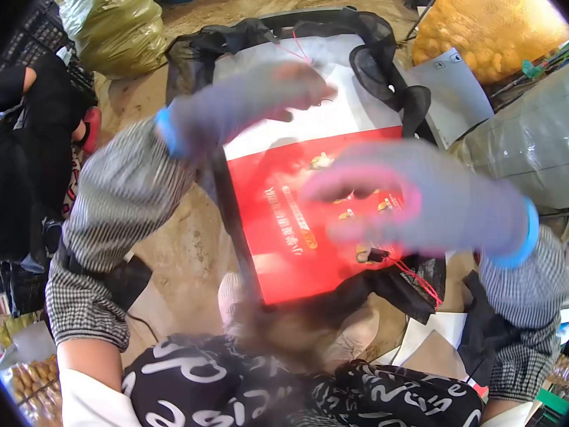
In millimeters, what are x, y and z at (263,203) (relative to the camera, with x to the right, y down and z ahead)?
(-25, -12, 259)

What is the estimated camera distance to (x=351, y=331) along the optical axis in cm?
46.9

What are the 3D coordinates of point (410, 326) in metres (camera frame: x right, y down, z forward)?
(0.365, 0.333, 0.501)

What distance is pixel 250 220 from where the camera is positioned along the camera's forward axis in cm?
24.0

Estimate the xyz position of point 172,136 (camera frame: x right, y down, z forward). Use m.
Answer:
(-0.080, -0.054, 0.134)

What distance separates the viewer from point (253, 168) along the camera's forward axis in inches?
11.17

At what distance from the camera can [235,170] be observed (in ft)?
0.923

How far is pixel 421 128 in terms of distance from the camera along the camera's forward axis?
279 mm

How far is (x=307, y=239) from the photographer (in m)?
0.232

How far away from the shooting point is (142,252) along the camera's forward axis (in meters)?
0.564

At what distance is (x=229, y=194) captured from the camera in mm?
244

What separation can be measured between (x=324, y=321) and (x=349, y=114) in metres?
0.445

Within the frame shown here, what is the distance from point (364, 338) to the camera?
480 mm
